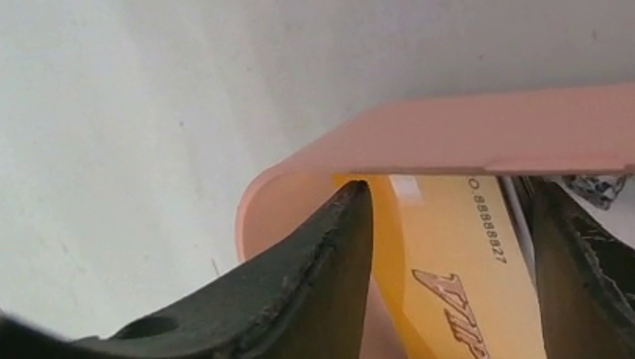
What distance is the surface at <174, 96> from the camera at?
A: 25 cm
B: 43 cm
A
Is distance camera to the surface at <458, 301> smaller than 13 cm?
A: No
B: Yes
A
Which one is more in the foreground, the surface at <91, 174> or the surface at <204, 2>?
A: the surface at <204, 2>
B: the surface at <91, 174>
A
Work out how far the surface at <195, 140> is from the surface at <309, 232>.
A: 4 cm
B: 14 cm
C: 8 cm
D: 2 cm
B
Tell me how far into the scene the surface at <591, 19> sits, measured from the camera.
A: 13 cm
B: 28 cm
A
How far away from the viewer does the surface at <309, 232> sit?
A: 8 cm
B: 17 cm
C: 11 cm
D: 5 cm
C
Distance between the surface at <174, 96> and the surface at <458, 301> please
A: 24 cm
B: 13 cm
C: 7 cm
D: 3 cm
B
